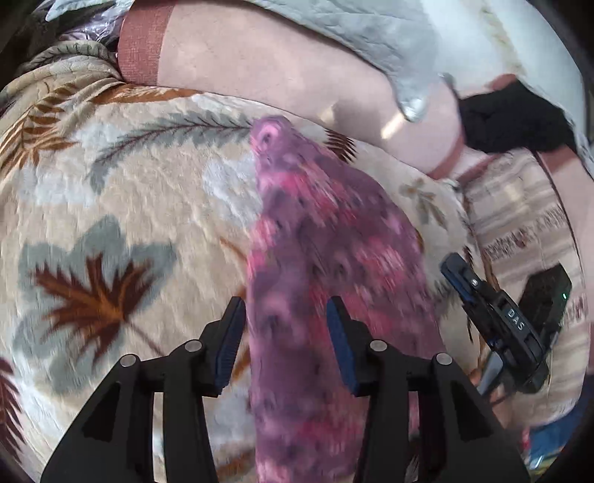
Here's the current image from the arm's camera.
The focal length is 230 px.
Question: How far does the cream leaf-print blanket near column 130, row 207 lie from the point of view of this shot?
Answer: 146mm from the camera.

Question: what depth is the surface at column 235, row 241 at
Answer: About 176mm.

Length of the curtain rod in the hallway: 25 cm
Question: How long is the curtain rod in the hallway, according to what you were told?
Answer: The curtain rod in the hallway is 25 cm long.

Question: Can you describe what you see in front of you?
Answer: A folded purple-pink floral cloth lies on a cream quilted cover printed with leaves. Behind it are pink and pale grey fabrics, a small black cloth and a striped beige fabric. A second black gripper-like device marked 'DAS' reaches in from the right.

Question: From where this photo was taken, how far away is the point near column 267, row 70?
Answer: Approximately 254mm.

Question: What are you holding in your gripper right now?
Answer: Nothing that I can see.

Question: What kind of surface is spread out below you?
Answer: It is a soft, cream quilted cover with a leaf print, probably on a bed.

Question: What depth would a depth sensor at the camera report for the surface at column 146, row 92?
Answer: Close to 207mm.

